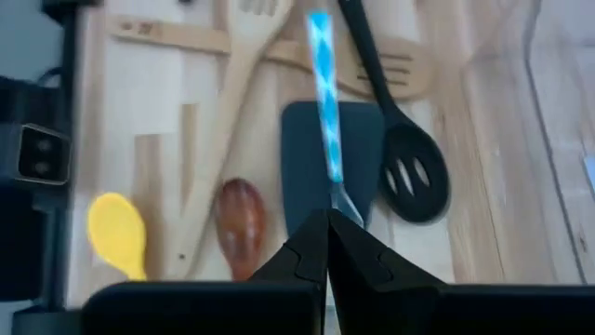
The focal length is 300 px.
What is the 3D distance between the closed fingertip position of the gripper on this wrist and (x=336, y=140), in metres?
0.116

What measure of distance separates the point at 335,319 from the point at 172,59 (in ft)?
0.881

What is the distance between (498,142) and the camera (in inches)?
10.08

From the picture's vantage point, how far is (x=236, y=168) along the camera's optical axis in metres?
0.262

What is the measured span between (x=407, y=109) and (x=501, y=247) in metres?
0.136

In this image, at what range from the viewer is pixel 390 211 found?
25.0cm

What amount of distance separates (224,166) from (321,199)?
3.54 inches

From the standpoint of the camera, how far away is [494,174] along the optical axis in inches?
9.91

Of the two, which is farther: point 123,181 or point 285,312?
point 123,181

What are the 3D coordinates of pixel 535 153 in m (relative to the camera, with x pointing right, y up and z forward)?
(0.200, 0.013, 0.253)

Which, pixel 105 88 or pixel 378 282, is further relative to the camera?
pixel 105 88

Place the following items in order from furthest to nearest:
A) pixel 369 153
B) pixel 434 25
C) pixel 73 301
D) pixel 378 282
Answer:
pixel 434 25 > pixel 73 301 > pixel 369 153 > pixel 378 282

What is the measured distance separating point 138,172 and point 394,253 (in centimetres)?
25.5

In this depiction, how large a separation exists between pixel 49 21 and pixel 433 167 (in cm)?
38.6

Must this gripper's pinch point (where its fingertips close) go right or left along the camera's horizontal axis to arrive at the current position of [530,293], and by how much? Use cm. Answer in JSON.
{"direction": "right", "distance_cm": 1.6}

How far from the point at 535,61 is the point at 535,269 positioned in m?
0.178

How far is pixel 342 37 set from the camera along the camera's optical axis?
27.4 centimetres

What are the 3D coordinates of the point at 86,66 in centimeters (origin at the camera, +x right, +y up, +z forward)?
(-20.1, 9.7, 28.6)

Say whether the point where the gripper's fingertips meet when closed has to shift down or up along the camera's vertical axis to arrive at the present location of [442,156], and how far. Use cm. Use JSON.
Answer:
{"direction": "up", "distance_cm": 2.8}

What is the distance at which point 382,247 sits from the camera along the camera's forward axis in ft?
0.243

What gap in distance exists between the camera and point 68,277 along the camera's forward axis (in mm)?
252

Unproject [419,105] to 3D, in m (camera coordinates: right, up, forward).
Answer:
(0.107, 0.055, 0.265)

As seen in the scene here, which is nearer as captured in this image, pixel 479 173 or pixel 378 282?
pixel 378 282

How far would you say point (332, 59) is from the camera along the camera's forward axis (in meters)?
0.213

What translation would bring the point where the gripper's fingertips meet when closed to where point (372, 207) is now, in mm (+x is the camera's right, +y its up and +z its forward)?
(47, -12, 124)

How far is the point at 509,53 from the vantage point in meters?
0.270

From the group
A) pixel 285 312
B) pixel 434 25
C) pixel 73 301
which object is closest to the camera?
pixel 285 312
